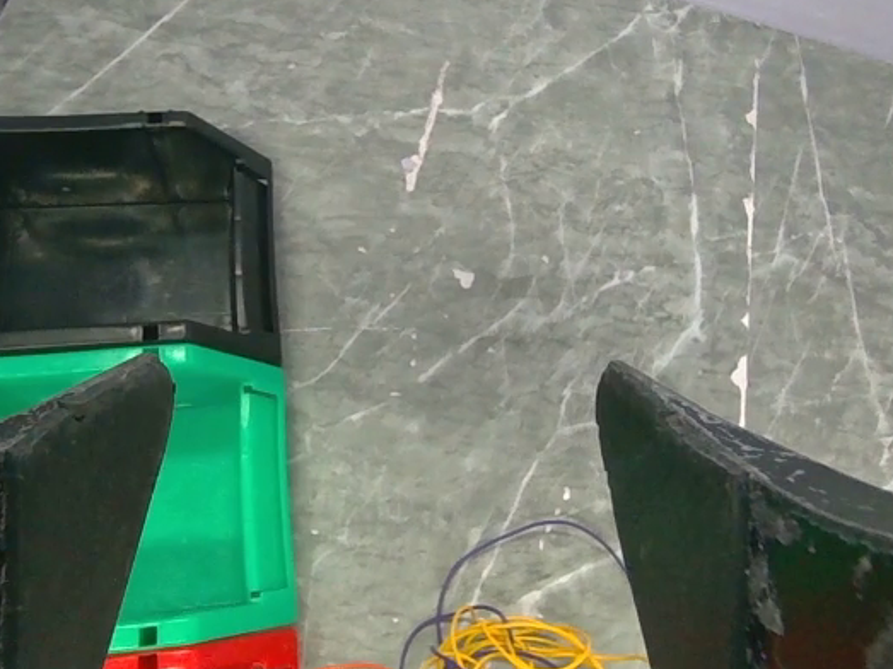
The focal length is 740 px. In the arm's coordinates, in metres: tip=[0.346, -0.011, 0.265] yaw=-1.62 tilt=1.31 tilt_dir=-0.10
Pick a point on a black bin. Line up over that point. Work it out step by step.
Black bin: at (69, 231)
Where the gripper would land: (316, 515)
Error right in the image ≈ -0.148 m
Error up in the image ≈ 0.149 m
Image right, in the arm's axes = (cos(yaw), sin(yaw)) = (cos(-1.62), sin(-1.62)) = (-0.049, -0.999)
Image up, in the arm's axes = (-sin(yaw), cos(yaw)) = (0.999, -0.049)
Move = error right · image right + error up · image up = -0.148 · (-0.049, -0.999) + 0.149 · (0.999, -0.049) = (0.156, 0.141) m
Goal = tip + move = (0.346, -0.011) + (0.156, 0.141) = (0.502, 0.130) m
Distance to move = √(0.156² + 0.141²) = 0.210 m
Lined up to begin with (within 0.02 m)? 0.210 ≥ 0.02, so no
